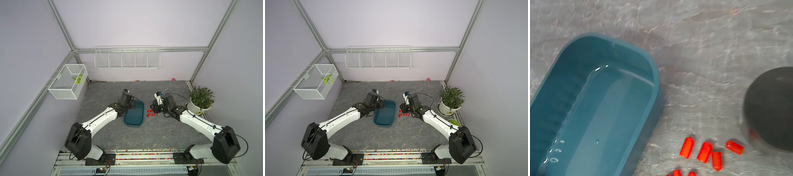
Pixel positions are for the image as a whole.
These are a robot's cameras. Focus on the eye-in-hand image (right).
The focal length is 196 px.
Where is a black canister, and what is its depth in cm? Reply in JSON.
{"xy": [792, 108], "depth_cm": 16.2}
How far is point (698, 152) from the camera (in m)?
0.234
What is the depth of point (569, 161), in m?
0.294
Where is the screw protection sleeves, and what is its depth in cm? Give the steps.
Pixel: (704, 152)
Edges: (701, 161), (709, 142)
Size in pixels = √((709 − 701)² + (161 − 142)²) = 21 px
True size ≈ 2.3 cm
Distance from the camera = focal length × true size / size in pixels = 196 × 2.3 / 21 = 21.5 cm
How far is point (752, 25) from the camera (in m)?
0.255
